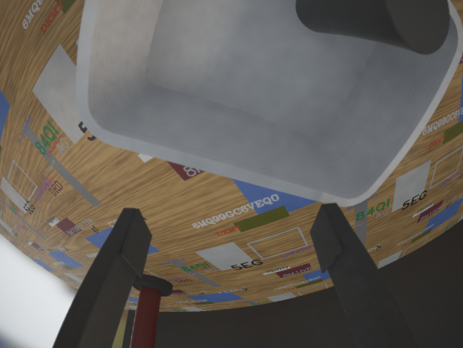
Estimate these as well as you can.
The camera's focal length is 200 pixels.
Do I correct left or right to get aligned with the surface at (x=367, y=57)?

Right.

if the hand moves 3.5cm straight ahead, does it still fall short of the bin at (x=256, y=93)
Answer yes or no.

Yes.

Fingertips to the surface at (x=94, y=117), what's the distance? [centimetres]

Approximately 8.1cm.

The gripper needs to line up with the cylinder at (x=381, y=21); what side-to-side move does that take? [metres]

0.044m right.

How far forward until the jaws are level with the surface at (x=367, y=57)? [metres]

Approximately 0.072m.

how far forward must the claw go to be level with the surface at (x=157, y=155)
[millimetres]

Approximately 7mm.

